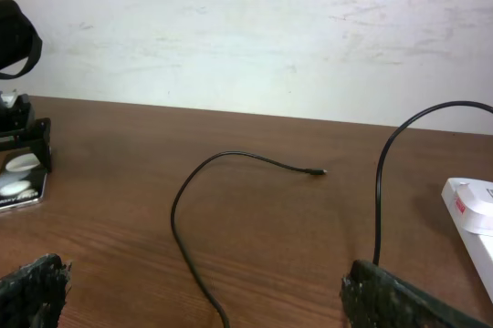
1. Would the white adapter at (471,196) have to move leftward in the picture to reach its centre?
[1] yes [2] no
[1]
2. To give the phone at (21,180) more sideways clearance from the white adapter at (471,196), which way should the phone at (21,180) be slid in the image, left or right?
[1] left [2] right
[1]
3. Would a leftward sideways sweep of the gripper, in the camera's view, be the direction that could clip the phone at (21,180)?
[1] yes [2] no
[1]
